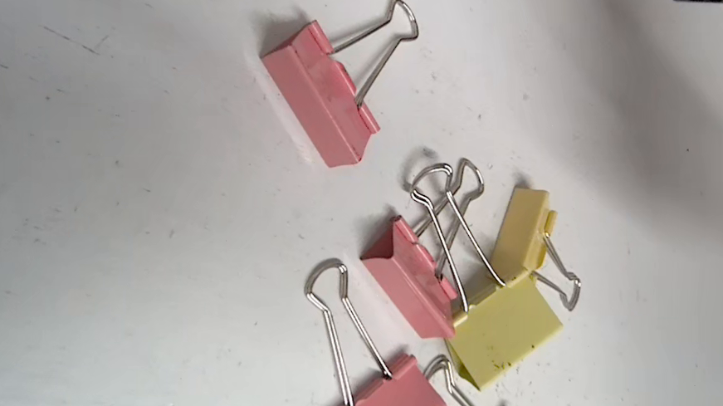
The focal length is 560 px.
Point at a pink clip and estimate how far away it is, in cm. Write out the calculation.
Position in the image: (400, 264)
Opposite edges: (379, 236), (452, 332)
Size in pixels = sqrt((452 - 379)^2 + (332 - 236)^2) = 121 px
Real size: about 5.4 cm
Distance = focal length * real size / size in pixels = 560 * 5.4 / 121 = 25.0 cm
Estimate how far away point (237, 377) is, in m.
0.208
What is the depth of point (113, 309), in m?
0.183
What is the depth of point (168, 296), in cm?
19.4
